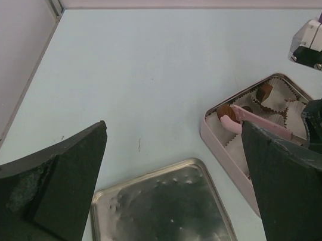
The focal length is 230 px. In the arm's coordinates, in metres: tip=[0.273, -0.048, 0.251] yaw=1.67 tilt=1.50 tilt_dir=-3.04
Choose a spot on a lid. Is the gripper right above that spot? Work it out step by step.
Lid: at (163, 206)
Where the gripper would land: (178, 205)
Error right in the picture ~ -0.023 m
Error up in the picture ~ -0.001 m
Picture right, in the arm's axes = (cos(yaw), sin(yaw)) = (cos(1.67), sin(1.67)) = (-0.099, 0.995)
Picture up, in the arm's axes = (-sin(yaw), cos(yaw)) = (-0.995, -0.099)
Move = error right * picture right + error up * picture up = -0.023 * (-0.099, 0.995) + (-0.001) * (-0.995, -0.099) = (0.003, -0.023) m
Target = tip + move = (0.273, -0.048) + (0.003, -0.023) = (0.276, -0.071) m
Length of the move = sqrt(0.003**2 + (-0.023)**2) = 0.023 m
Lined up (within 0.02 m)? 0.023 >= 0.02, so no
